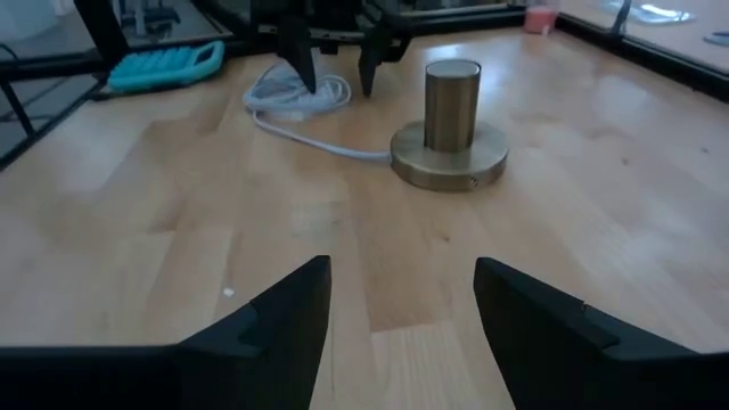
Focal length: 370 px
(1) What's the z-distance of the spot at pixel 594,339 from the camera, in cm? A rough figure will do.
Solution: 6
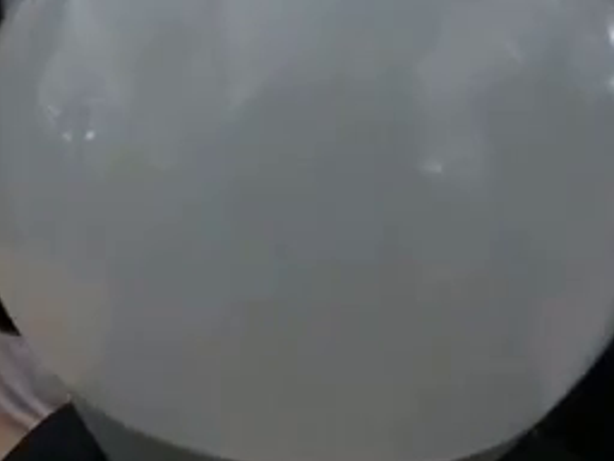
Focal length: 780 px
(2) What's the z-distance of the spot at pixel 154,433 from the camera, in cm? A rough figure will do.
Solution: 6
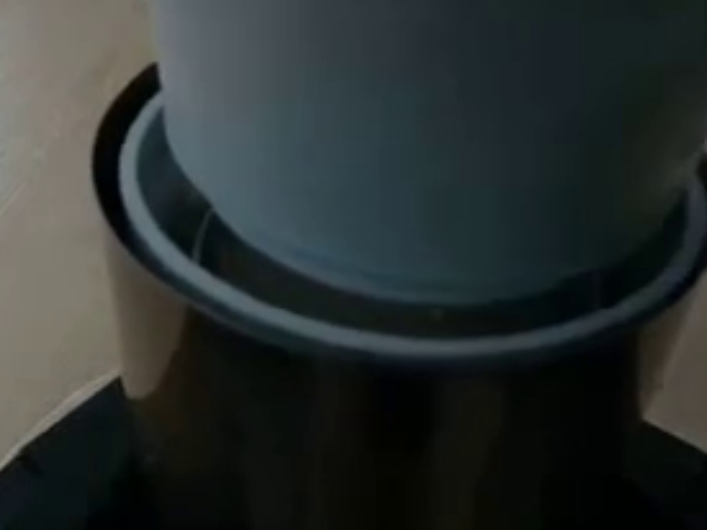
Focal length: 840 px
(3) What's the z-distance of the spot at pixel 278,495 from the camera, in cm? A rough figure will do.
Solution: 6
